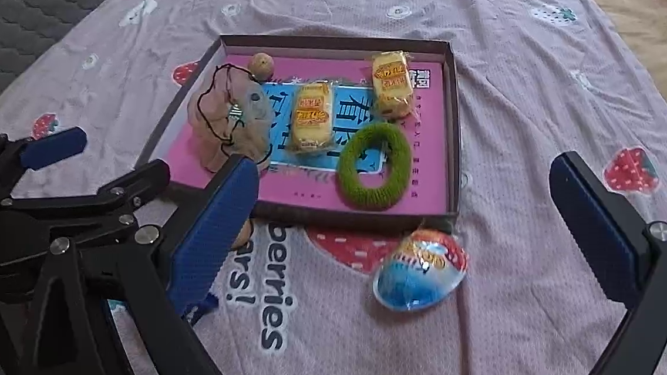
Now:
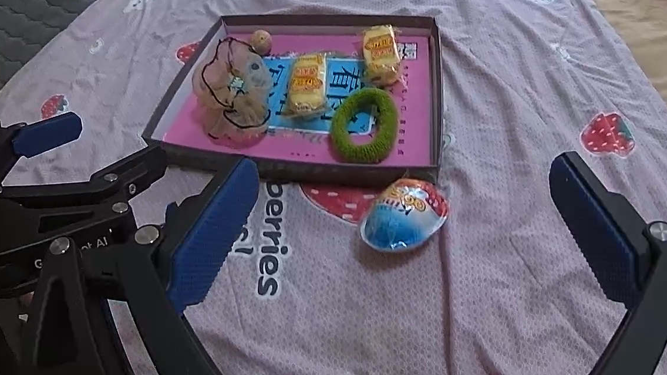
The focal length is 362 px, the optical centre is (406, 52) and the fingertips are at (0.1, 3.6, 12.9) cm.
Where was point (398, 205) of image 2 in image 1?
[415, 263]
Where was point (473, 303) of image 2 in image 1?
[492, 358]
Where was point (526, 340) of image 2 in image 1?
out of view
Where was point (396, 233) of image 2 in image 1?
[412, 293]
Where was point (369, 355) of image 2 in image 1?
out of view
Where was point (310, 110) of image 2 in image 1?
[315, 147]
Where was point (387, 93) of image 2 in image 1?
[399, 128]
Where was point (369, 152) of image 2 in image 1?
[380, 196]
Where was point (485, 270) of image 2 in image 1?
[505, 324]
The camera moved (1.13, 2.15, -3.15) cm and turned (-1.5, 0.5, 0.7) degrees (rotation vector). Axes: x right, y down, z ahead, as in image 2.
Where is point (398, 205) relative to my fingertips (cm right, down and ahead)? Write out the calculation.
Match in image 1: (415, 263)
Lens distortion: too large to triangulate
Depth: about 23.4 cm
Right of the camera: about -0.6 cm
Down from the camera: about 10.6 cm
Offset = (right, down, depth) - fingertips = (-0.6, 10.6, 23.4) - (0.1, 3.6, 12.9) = (-0.7, 7.0, 10.5) cm
Between the fingers? no
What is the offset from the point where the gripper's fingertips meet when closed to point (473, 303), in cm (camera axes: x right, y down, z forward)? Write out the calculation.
Match in image 1: (492, 358)
Lens distortion: too large to triangulate
Depth: about 20.8 cm
Right of the camera: about 4.7 cm
Down from the camera: about 17.8 cm
Offset = (right, down, depth) - fingertips = (4.7, 17.8, 20.8) - (0.1, 3.6, 12.9) = (4.6, 14.2, 7.9) cm
Between the fingers? no
